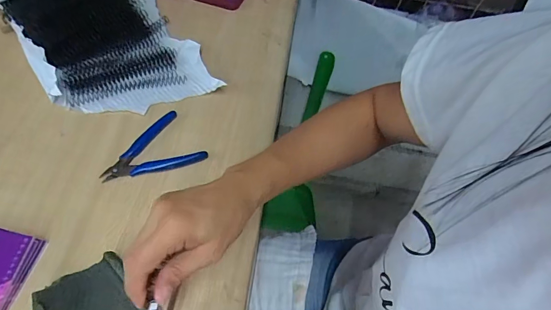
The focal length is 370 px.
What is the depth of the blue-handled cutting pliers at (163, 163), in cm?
44.7
